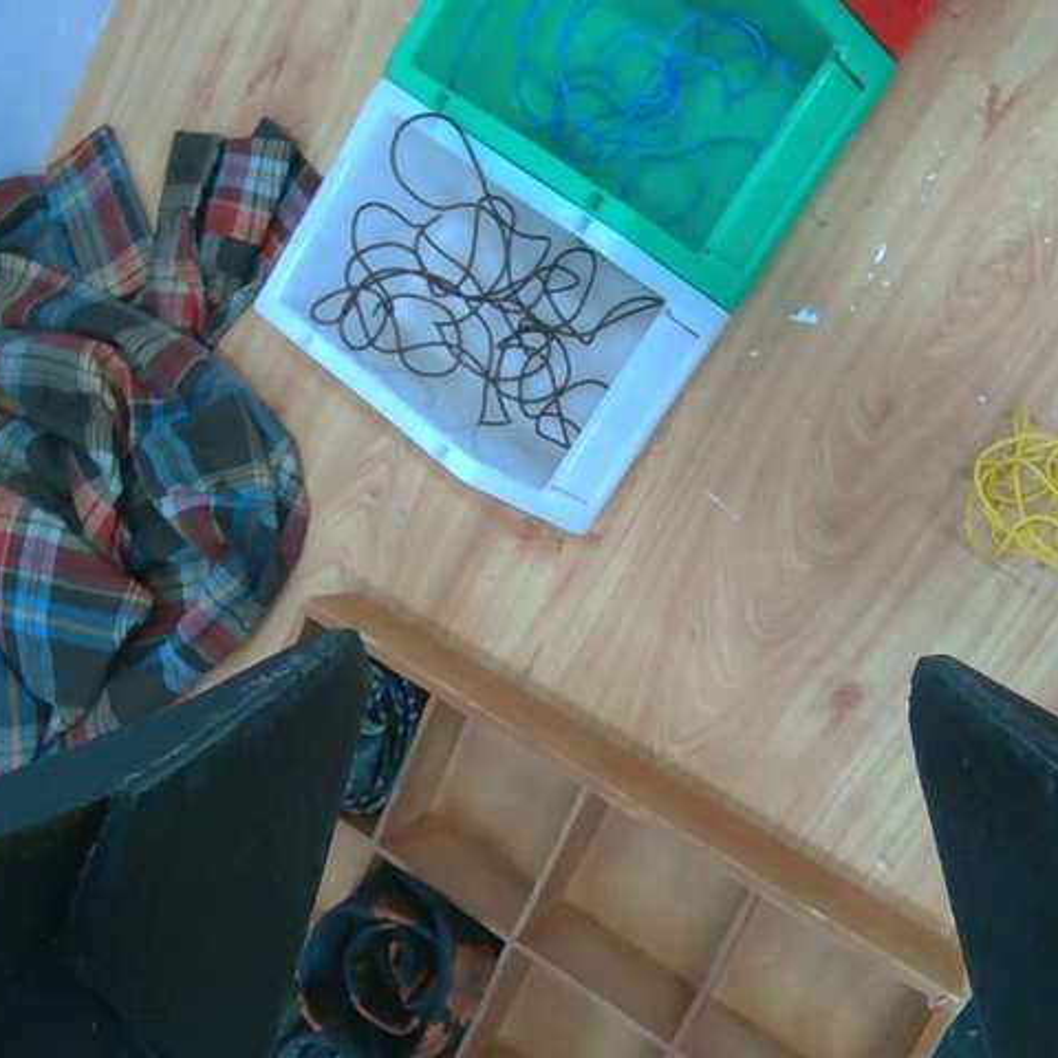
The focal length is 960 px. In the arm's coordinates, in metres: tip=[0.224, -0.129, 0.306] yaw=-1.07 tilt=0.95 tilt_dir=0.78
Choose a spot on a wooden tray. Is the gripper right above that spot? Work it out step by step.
Wooden tray: pixel (695, 946)
Going straight down, the gripper lands at: (880, 600)
Gap right in the picture ≈ -0.083 m
Gap up in the picture ≈ -0.167 m
Picture right, in the arm's axes = (cos(yaw), sin(yaw)) = (cos(-1.07), sin(-1.07)) = (0.480, -0.877)
Picture up, in the arm's axes = (-sin(yaw), cos(yaw)) = (0.877, 0.480)
Move = gap right × picture right + gap up × picture up = -0.083 × (0.480, -0.877) + (-0.167) × (0.877, 0.480) = (-0.186, -0.007) m
New position = tip + move = (0.224, -0.129) + (-0.186, -0.007) = (0.038, -0.136) m
Distance to move = √((-0.186)² + (-0.007)²) = 0.186 m
Lined up (within 0.02 m)? 0.186 ≥ 0.02, so no
